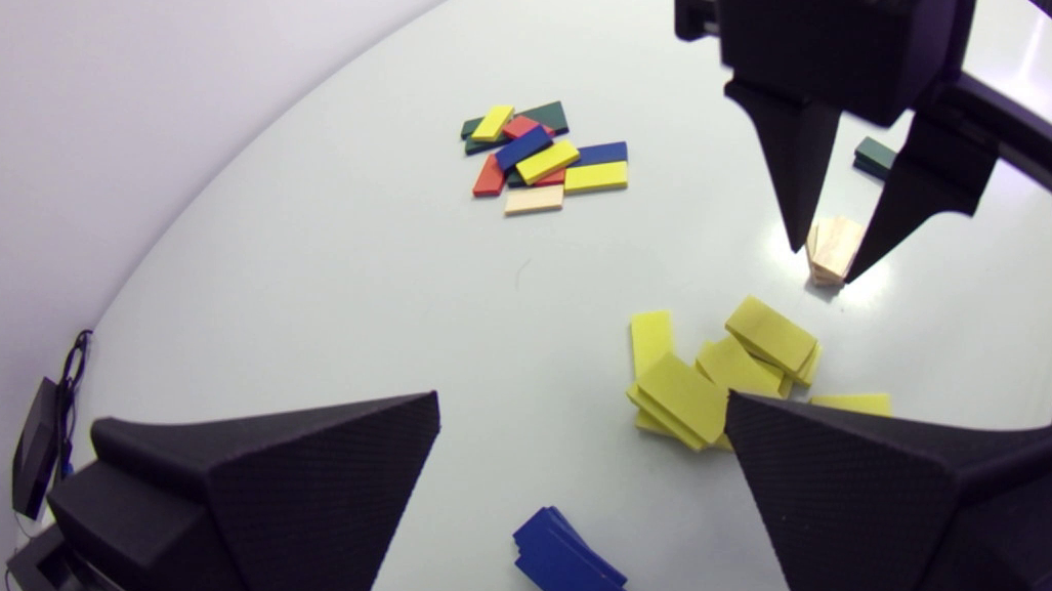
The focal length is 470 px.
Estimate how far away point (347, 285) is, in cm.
31.2
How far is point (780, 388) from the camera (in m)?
0.197
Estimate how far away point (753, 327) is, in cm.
21.0
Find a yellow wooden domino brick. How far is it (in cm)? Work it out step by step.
Pixel: (560, 155)
Edge pixels: (523, 175), (574, 145)
Size in the image = √((574 − 523)² + (175 − 145)²) = 59 px
Actual size ≈ 4.2 cm
Distance = focal length × actual size / size in the image = 470 × 4.2 / 59 = 33.5 cm
